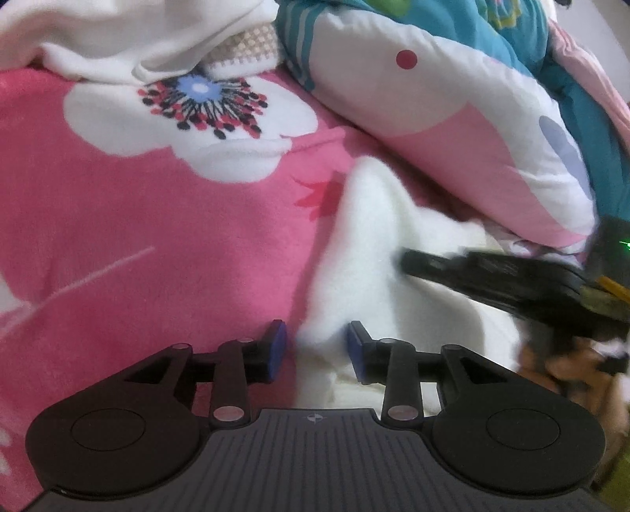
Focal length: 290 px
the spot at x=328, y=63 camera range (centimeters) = 27.7
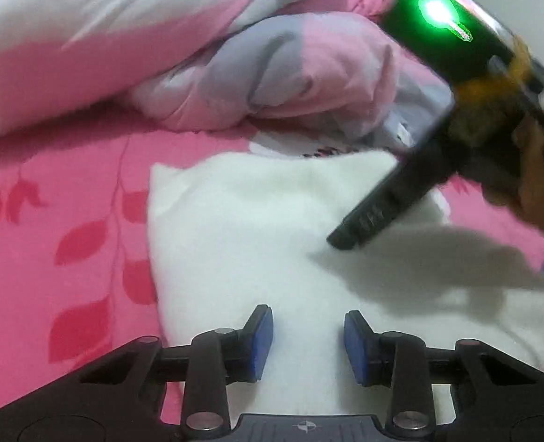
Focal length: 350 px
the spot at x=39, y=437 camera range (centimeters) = 4.7
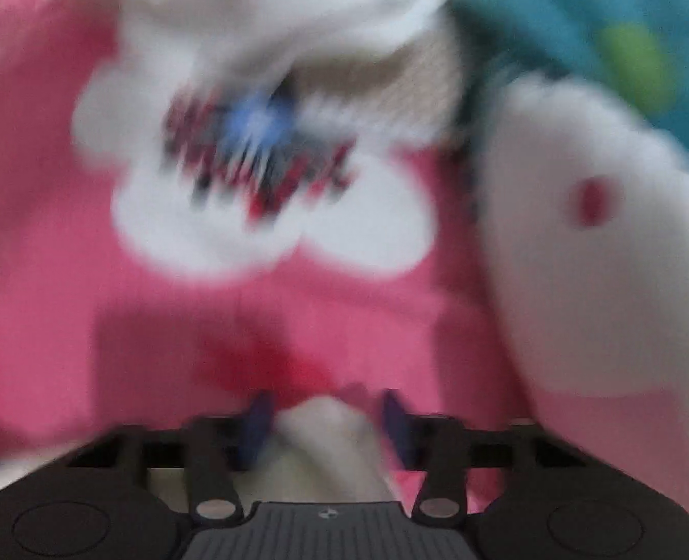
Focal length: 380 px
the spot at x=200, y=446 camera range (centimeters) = 7.9
